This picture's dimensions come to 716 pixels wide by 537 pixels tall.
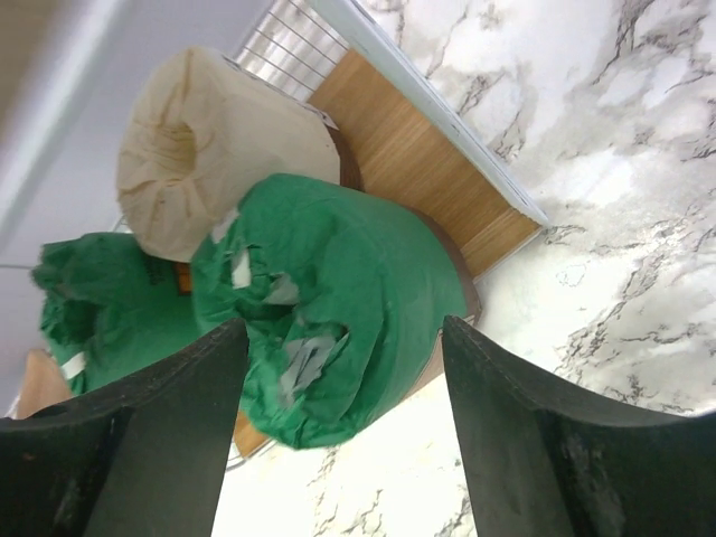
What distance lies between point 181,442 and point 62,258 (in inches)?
8.11

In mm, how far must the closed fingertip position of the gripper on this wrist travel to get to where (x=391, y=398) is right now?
34

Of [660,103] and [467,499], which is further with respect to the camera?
[467,499]

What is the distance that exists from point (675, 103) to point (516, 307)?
0.439 ft

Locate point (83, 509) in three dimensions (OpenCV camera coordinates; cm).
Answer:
(-4.0, 3.5, 6.3)

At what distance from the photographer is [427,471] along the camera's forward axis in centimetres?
28.5

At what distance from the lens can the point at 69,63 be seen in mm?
337

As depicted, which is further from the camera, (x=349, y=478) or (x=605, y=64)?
(x=349, y=478)

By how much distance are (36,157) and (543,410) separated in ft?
1.473

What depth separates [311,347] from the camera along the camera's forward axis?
15.8cm

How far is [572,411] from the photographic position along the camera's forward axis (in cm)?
7.1

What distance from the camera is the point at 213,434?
11.3 cm

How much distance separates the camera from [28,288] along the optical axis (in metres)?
0.479

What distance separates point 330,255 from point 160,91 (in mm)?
162

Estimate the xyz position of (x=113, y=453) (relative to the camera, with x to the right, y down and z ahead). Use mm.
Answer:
(-39, 29, 68)

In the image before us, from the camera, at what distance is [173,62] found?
242 mm

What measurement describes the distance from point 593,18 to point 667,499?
0.920ft

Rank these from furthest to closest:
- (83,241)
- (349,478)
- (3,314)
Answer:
1. (3,314)
2. (349,478)
3. (83,241)

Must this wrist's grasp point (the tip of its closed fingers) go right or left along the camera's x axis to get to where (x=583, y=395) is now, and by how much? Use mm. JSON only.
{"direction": "right", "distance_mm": 47}

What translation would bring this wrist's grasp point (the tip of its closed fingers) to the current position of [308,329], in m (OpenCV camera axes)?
(-0.013, 0.002, 0.013)

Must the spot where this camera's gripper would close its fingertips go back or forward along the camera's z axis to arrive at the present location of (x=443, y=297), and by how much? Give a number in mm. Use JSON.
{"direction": "forward", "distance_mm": 44}

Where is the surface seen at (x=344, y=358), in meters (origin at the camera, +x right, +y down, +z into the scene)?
(-0.006, 0.031, 0.153)

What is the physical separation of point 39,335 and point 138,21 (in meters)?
0.416

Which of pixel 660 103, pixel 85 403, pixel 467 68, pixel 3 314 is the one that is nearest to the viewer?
pixel 85 403

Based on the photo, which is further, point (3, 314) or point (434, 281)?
point (3, 314)

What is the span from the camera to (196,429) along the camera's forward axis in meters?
0.102

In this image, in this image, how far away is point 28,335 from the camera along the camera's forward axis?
54.0 centimetres
